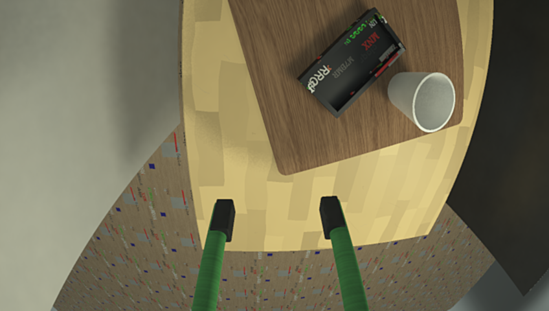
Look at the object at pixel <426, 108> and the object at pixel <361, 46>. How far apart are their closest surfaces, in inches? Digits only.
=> 0.9
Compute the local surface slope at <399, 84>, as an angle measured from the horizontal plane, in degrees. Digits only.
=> 81
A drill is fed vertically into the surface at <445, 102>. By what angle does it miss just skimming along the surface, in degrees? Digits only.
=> 9
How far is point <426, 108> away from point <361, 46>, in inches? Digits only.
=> 5.1
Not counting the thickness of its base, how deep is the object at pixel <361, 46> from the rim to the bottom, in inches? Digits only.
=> 0.5
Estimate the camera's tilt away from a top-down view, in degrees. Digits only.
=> 27
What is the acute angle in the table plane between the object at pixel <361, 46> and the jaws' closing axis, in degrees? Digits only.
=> 45
